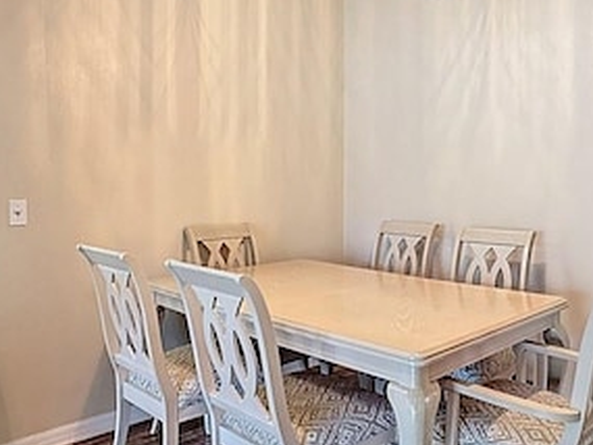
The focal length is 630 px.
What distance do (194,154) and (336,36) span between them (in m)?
1.34

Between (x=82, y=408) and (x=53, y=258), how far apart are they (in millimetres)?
748

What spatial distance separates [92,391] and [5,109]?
1394 millimetres

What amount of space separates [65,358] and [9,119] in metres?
1.13

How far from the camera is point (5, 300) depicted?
290cm

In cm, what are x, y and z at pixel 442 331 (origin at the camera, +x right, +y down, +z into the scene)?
(47, 35, 203)

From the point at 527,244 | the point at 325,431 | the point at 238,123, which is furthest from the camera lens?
the point at 238,123

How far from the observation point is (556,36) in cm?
300

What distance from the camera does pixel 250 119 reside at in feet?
12.0

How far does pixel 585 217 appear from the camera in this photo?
2.96m

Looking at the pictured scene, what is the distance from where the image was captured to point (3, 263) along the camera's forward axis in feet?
9.42

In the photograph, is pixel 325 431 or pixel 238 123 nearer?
pixel 325 431

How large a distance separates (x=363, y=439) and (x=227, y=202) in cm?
178

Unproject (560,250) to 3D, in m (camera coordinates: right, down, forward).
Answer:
(1.32, 0.13, 3.06)

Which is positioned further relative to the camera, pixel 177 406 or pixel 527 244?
pixel 527 244

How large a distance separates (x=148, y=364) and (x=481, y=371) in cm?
133

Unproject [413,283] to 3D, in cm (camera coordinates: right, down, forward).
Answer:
(55, 28, 292)

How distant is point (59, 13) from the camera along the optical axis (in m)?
2.92

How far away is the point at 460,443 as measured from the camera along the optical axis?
2026 mm

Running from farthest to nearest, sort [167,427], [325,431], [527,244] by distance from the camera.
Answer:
1. [527,244]
2. [167,427]
3. [325,431]

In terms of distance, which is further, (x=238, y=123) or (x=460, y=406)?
(x=238, y=123)

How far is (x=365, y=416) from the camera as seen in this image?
2.18 meters

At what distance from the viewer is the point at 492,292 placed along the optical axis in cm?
265
